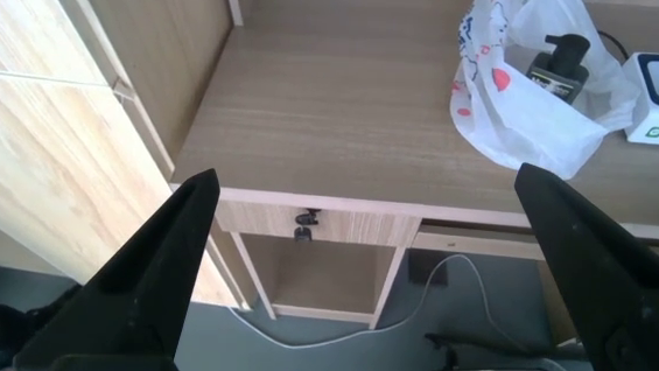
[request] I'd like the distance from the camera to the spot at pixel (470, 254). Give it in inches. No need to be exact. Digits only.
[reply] 45
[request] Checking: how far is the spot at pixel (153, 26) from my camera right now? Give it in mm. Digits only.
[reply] 432
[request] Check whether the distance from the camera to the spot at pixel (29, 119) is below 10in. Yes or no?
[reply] No.
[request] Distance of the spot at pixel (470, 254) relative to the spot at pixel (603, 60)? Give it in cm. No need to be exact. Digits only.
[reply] 72
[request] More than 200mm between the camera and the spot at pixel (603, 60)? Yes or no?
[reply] Yes.
